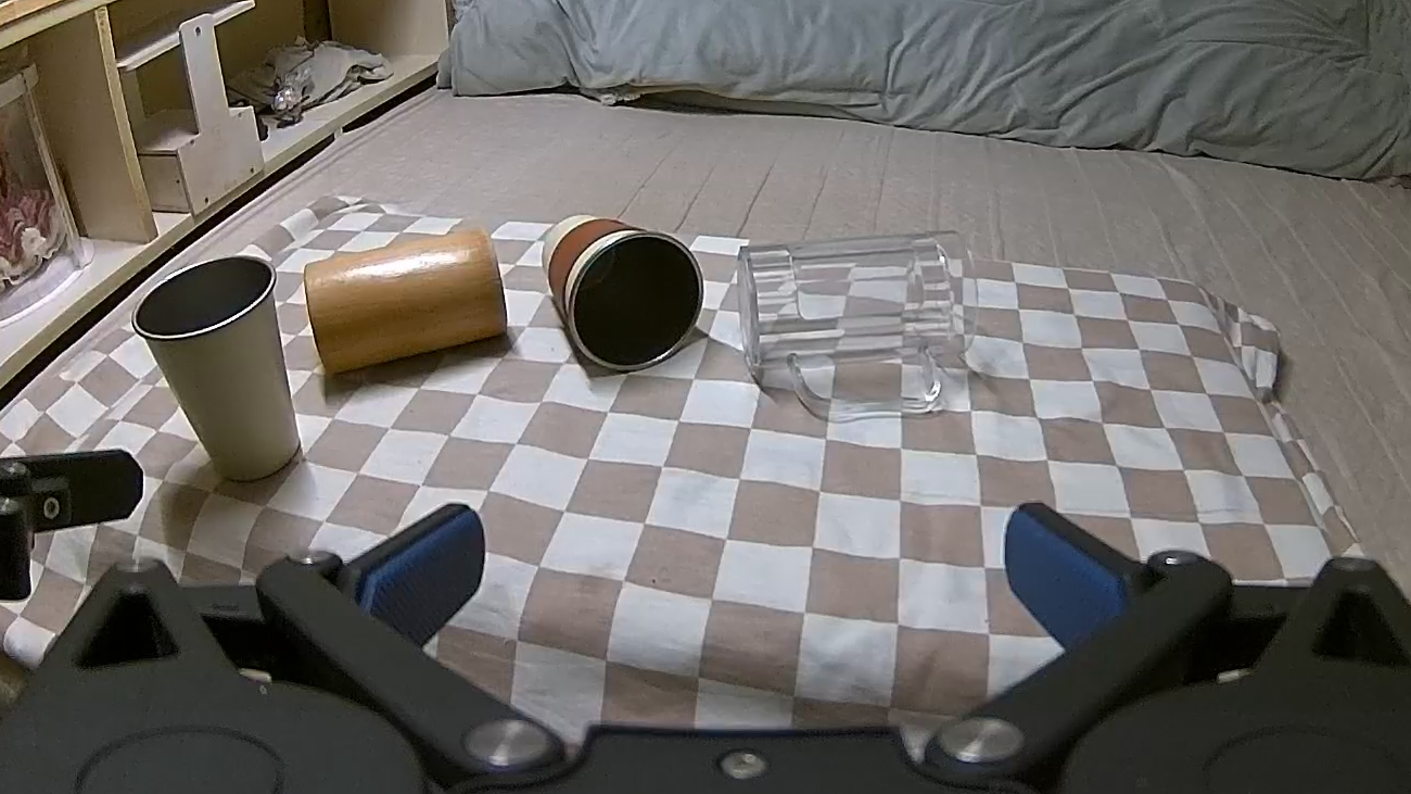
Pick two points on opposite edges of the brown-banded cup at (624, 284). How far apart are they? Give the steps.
Real span ~ 9.0 cm
Endpoints: (622, 222), (628, 374)
Span in the image = sqrt((628 - 622)**2 + (374 - 222)**2) = 152 px
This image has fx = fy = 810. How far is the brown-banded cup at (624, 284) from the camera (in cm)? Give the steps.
Distance = focal length * real span / span in the image = 810 * 9.0 / 152 = 48.0 cm
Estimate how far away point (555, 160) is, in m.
0.952
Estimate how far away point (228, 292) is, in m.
0.381
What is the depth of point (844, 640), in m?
0.315
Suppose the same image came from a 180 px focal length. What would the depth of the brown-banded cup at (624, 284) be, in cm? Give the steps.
Distance = focal length * real span / span in the image = 180 * 9.0 / 152 = 10.7 cm
